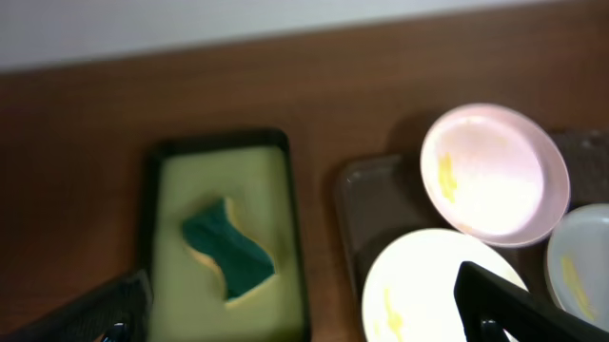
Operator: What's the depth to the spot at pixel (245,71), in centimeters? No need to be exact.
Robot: 52 cm
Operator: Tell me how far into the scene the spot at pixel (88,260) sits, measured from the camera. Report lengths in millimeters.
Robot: 384 mm
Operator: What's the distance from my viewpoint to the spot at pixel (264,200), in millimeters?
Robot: 410 mm
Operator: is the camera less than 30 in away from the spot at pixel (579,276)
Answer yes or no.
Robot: yes
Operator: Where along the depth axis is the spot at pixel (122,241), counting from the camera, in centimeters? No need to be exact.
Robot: 39 cm
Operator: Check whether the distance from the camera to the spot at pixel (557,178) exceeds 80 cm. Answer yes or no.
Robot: no
